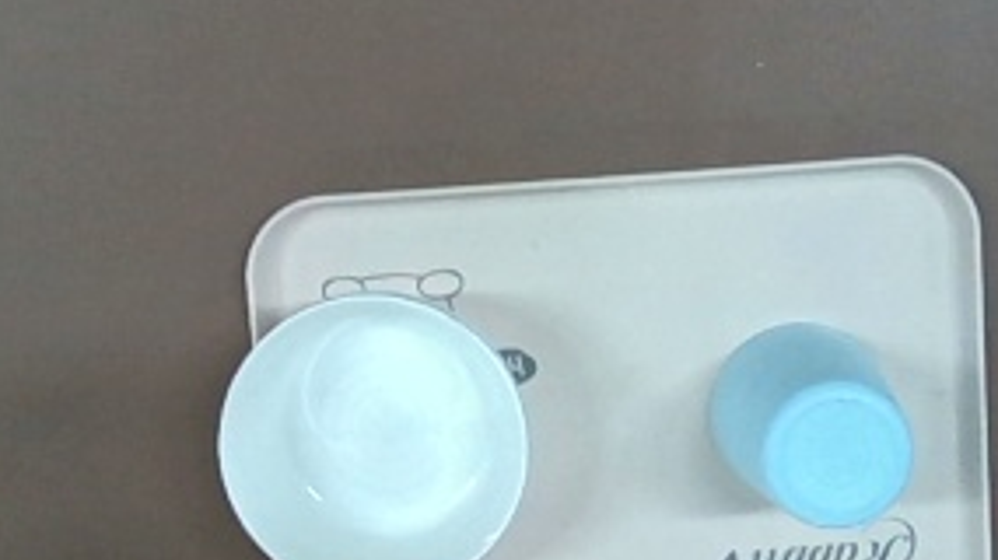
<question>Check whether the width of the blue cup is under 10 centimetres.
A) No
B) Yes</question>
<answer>B)</answer>
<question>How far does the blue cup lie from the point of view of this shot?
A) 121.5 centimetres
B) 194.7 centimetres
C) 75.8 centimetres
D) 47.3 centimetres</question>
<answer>D)</answer>
